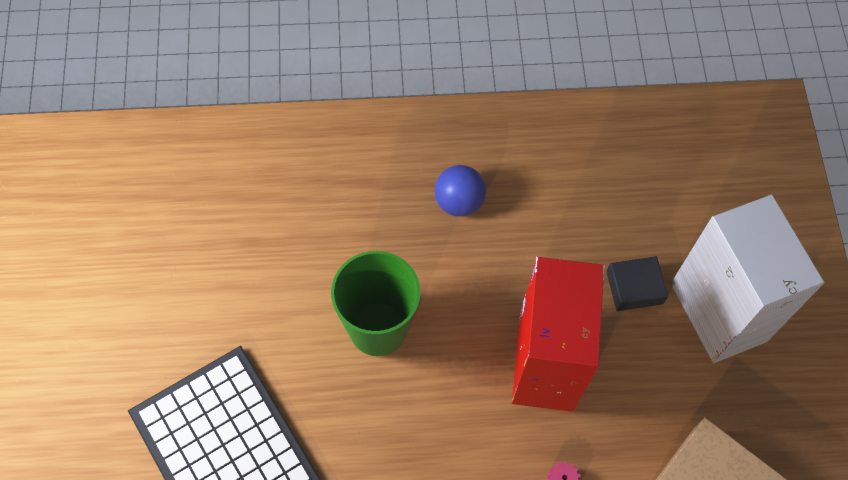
Of the two, the cup at [376, 300] and the box at [745, 278], the farther is the cup.
Of the two, the spot at pixel [516, 13] and the spot at pixel [638, 289], the farther is the spot at pixel [516, 13].
From where the picture was taken, the block at [636, 283] is about 1127mm away.
In the real scene, the block at [636, 283] and the box at [745, 278] are separated by 165mm, point to point.
The estimated depth of the spot at pixel [152, 401] from the camera is 1076mm.
